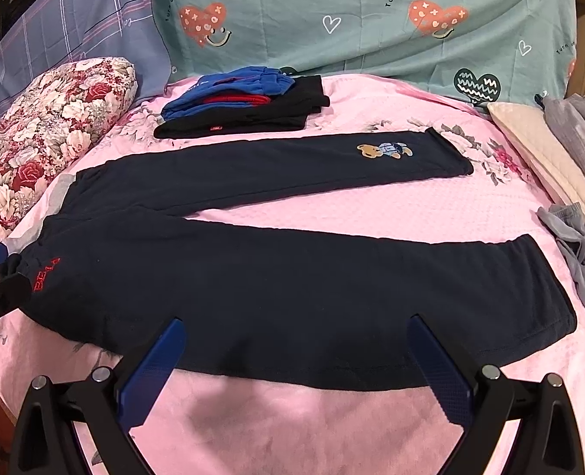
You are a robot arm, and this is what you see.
estimated 3D distance, the pink bedspread @ x=292, y=426 to the spot at pixel x=309, y=21	0.727 m
estimated depth of the spot at pixel x=306, y=274	0.208 m
camera range to the pink bedspread @ x=292, y=426	0.126 m
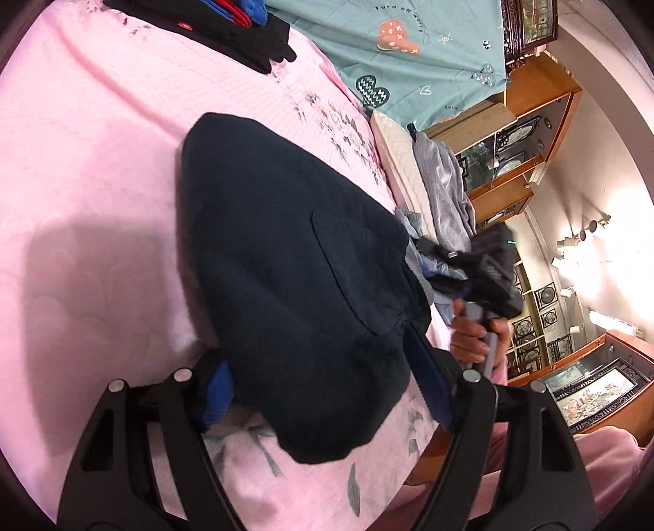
estimated 3D distance, the teal quilt @ x=408, y=53 to the dark navy pants @ x=285, y=261	0.794 m
estimated depth of the dark navy pants @ x=285, y=261	0.113 m
camera range to the teal quilt @ x=408, y=53	0.535 m
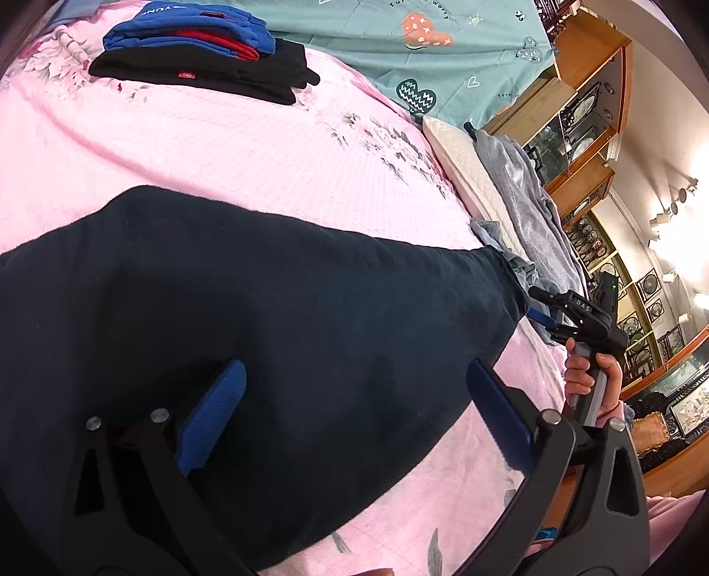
estimated 3D distance, the pink bedspread @ x=221, y=151 to the spot at pixel x=389, y=337	0.200 m
estimated depth of the pink bedspread @ x=221, y=151	0.193 m
camera range to the spot at pixel x=315, y=173	0.260 m
